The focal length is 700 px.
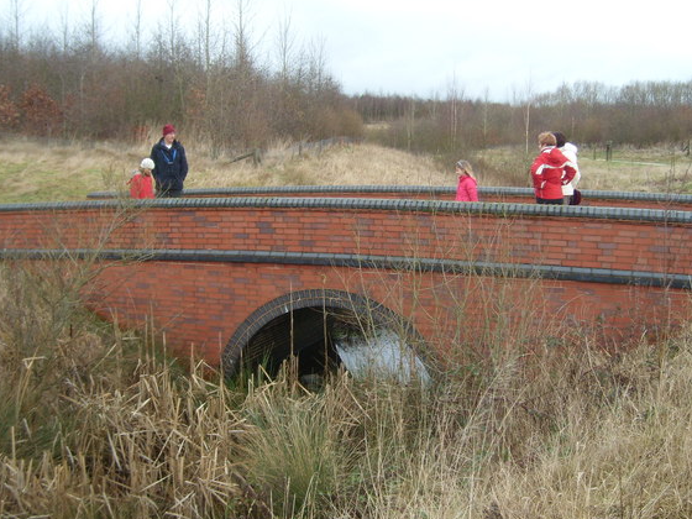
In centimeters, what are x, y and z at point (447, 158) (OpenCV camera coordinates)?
(292, -289, 2024)

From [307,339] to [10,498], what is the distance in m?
6.17

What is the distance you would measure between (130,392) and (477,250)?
329 centimetres

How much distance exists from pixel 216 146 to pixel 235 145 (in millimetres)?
566

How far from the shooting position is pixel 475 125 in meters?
22.6

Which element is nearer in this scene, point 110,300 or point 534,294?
point 534,294

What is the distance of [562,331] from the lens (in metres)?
5.91

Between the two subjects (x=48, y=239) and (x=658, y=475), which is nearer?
(x=658, y=475)

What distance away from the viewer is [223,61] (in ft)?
68.8

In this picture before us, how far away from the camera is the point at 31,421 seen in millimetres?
4819

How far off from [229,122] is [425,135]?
318 inches

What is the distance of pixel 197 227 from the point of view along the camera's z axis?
767 centimetres

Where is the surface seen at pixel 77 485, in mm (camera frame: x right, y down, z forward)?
(-1647, 1382, 4290)

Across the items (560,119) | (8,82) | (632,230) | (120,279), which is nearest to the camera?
(632,230)

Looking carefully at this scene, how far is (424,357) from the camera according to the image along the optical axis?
5.67m

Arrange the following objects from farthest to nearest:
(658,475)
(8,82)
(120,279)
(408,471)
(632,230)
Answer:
(8,82), (120,279), (632,230), (408,471), (658,475)

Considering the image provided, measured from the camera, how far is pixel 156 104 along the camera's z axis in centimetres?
2379

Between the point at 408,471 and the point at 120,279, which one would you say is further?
the point at 120,279

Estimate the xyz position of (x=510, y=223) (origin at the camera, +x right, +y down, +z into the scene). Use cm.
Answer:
(145, -32, 620)

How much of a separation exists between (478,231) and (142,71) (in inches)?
870

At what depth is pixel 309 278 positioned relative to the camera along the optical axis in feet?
23.7

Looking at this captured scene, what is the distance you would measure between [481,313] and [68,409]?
131 inches

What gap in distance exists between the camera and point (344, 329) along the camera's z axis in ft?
31.9
